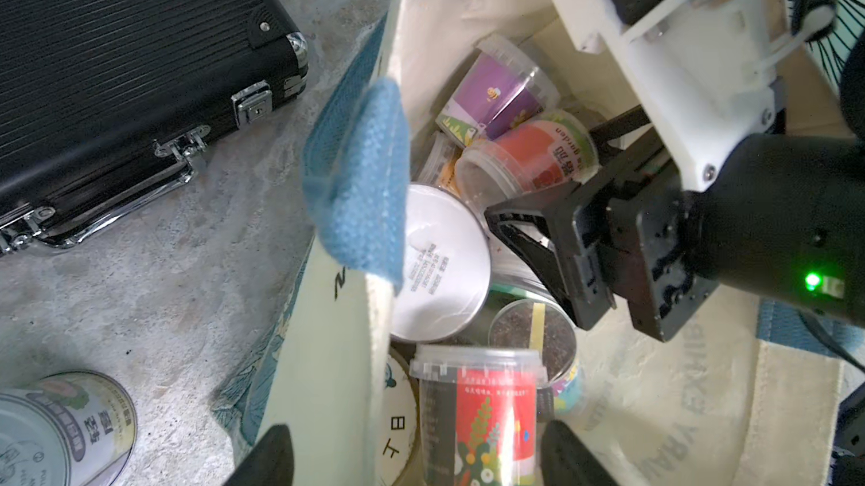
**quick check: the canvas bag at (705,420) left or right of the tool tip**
right

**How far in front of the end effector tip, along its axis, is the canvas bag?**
8.9 cm

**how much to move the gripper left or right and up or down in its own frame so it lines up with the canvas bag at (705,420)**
17.0 cm right and 11.5 cm down

